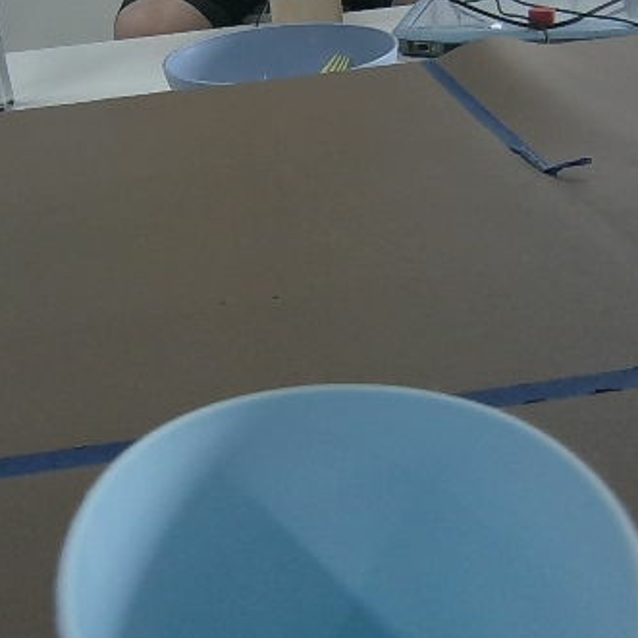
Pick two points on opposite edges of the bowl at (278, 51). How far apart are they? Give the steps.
True size ≈ 19.7 cm
Edge pixels: (164, 64), (394, 37)
Apparent size = √((394 - 164)² + (64 - 37)²) = 232 px
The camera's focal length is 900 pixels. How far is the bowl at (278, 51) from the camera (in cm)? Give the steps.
Distance = focal length × true size / apparent size = 900 × 19.7 / 232 = 76.4 cm
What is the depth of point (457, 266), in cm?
36.9
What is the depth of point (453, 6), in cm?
113.5
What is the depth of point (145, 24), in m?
1.329
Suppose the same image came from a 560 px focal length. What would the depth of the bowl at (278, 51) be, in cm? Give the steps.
Distance = focal length × true size / apparent size = 560 × 19.7 / 232 = 47.6 cm
